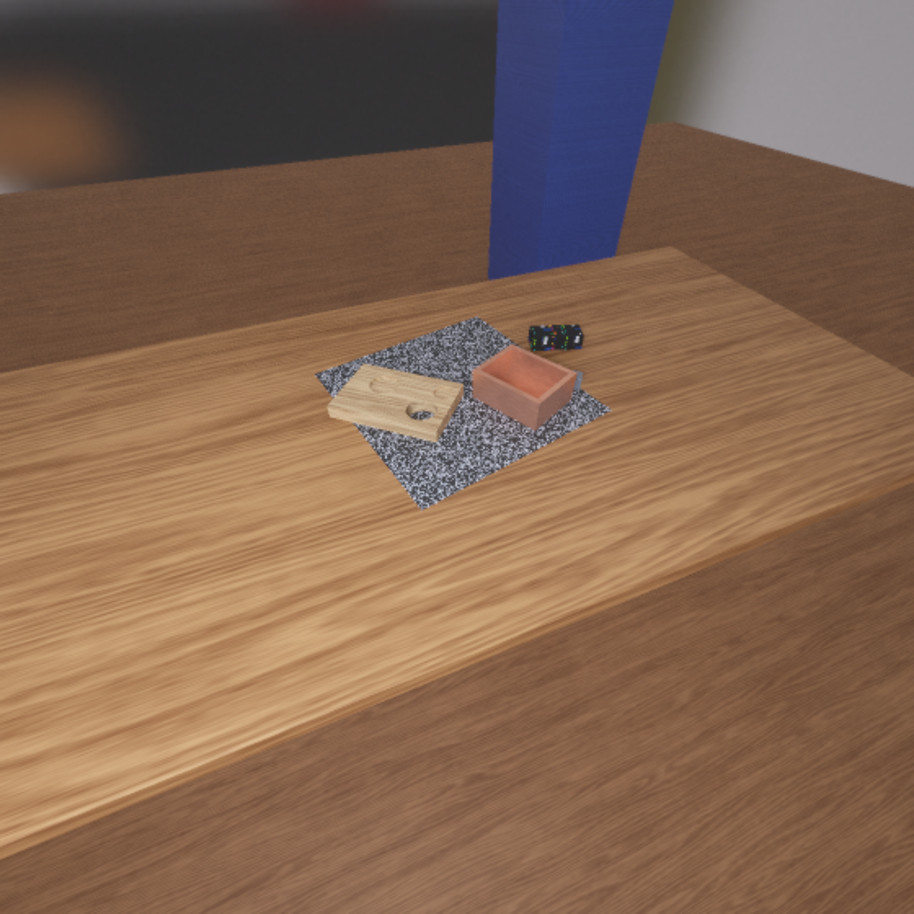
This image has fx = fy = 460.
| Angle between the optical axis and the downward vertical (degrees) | 44 |
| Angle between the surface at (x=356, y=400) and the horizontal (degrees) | 0 |
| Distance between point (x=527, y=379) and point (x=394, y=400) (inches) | 8.2 |
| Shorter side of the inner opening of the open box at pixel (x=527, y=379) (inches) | 3.0 |
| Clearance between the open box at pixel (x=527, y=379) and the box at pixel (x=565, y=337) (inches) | 2.7 |
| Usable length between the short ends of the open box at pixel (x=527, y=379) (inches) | 3.9 |
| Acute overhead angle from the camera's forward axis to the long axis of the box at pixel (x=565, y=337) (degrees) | 88 |
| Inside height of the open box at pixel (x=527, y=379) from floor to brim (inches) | 1.5 |
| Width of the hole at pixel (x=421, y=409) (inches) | 1.7 |
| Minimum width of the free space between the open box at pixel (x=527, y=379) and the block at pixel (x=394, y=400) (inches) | 0.5 |
